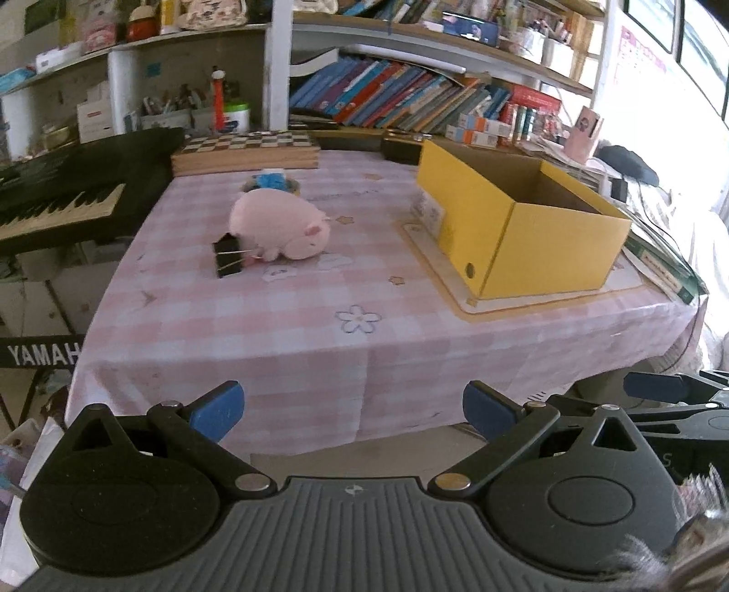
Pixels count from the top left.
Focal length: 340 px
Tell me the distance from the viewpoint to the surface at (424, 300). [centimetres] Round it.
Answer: 34
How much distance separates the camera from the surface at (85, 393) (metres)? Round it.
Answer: 0.24
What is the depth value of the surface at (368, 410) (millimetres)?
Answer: 358
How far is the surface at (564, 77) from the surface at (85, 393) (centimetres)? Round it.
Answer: 122
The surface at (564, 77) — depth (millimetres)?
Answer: 678
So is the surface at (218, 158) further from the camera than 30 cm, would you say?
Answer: Yes
